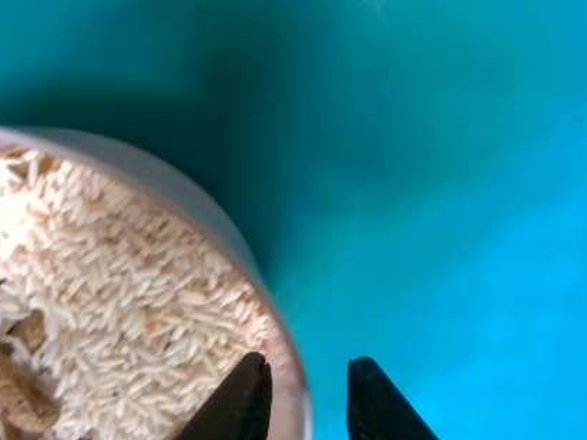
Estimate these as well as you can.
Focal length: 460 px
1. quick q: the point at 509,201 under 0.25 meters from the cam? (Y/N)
Y.
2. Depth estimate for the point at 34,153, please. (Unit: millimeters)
105 millimeters.
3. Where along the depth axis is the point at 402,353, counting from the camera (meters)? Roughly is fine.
0.14 meters.
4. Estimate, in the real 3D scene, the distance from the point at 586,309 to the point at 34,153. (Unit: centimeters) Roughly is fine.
16 centimeters.
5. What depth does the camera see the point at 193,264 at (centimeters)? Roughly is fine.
11 centimeters.
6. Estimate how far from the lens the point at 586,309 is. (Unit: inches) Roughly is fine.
5 inches.
